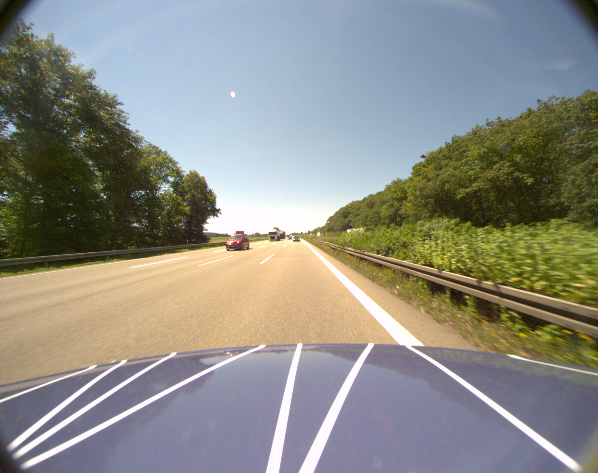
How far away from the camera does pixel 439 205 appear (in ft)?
173

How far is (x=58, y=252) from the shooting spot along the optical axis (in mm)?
18324

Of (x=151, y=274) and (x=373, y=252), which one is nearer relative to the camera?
(x=373, y=252)

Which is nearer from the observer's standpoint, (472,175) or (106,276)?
(106,276)

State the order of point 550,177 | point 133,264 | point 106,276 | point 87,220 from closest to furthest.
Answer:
point 106,276 < point 133,264 < point 87,220 < point 550,177

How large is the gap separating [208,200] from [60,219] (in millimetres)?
26803

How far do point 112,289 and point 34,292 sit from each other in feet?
8.65

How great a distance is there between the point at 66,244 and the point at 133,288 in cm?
1867

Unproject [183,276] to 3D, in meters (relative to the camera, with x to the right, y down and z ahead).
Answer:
(-5.15, 1.66, 9.25)

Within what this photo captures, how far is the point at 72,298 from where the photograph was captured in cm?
631

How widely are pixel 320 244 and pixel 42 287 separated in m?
25.3

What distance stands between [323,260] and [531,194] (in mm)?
43686

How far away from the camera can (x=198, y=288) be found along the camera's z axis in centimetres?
707

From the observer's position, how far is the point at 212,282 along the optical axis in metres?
7.91

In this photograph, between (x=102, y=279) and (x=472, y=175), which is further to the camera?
(x=472, y=175)

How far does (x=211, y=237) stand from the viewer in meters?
47.4

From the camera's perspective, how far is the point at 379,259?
26.5 ft

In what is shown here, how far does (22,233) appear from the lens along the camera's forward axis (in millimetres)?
17302

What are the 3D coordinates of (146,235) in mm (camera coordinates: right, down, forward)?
(-23522, -484, 32132)

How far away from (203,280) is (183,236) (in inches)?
1529

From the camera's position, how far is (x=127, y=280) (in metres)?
8.81

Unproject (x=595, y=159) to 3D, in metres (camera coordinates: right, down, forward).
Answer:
(32.50, -8.67, 23.13)

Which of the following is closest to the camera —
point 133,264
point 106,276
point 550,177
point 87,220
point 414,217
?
point 106,276
